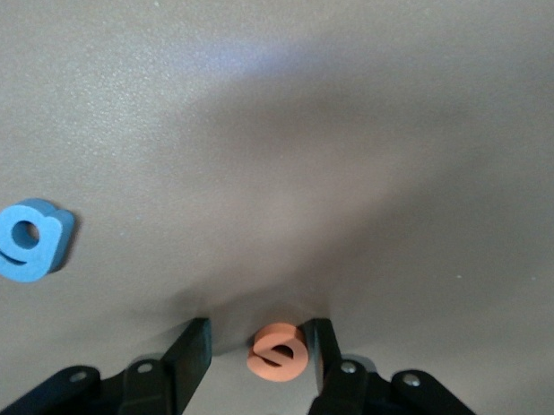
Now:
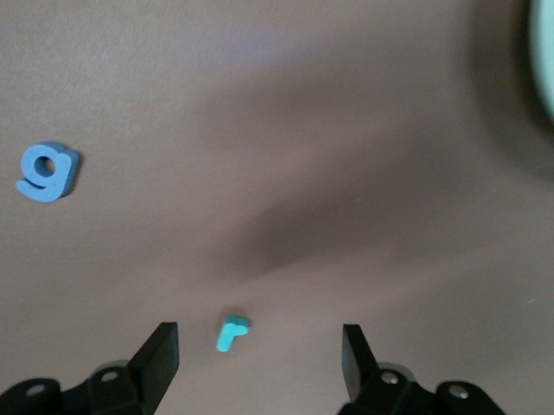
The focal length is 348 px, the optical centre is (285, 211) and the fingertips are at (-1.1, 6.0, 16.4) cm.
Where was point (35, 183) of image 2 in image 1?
[12, 257]
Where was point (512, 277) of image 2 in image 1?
out of view
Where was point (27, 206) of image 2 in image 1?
[2, 286]
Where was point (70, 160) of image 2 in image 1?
[60, 226]
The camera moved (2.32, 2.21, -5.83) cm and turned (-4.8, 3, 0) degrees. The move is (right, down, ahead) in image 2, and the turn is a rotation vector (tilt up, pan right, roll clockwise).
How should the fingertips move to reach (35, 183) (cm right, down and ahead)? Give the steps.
In image 1: (12, 257)
Lens distortion: small
With the camera's turn undone = (12, 257) rotated by (4.8, -3, 0) degrees = (-16, 229)
Disparity in x = -16 - 35 = -51 px
Pixels from centre = -16 - 285 = -301 px
Depth = (focal length * move right - pixels from centre * move ahead) / disparity = (348 * 2.32 - (-301) * (-5.83)) / (-51) = (807.36 - 1754.83) / (-51) = -947.47 / (-51) = 18.6 cm
Right of the camera: about -13.6 cm
Down from the camera: about -1.5 cm
From the fingertips = (right, down, depth) - fingertips = (-13.6, -1.5, 18.6) - (-1.1, 6.0, 16.4) = (-12.5, -7.5, 2.2) cm
Would closing now pinch that exact spot? no
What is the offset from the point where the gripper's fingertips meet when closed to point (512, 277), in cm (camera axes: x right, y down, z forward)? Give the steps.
In image 1: out of view, so can't triangulate
Depth: about 24.2 cm
Right of the camera: about 16.0 cm
Down from the camera: about 4.7 cm
From the fingertips = (right, down, depth) - fingertips = (16.0, 4.7, 24.2) - (-1.1, 6.0, 16.4) = (17.1, -1.3, 7.8) cm
Would closing now pinch that exact spot? no
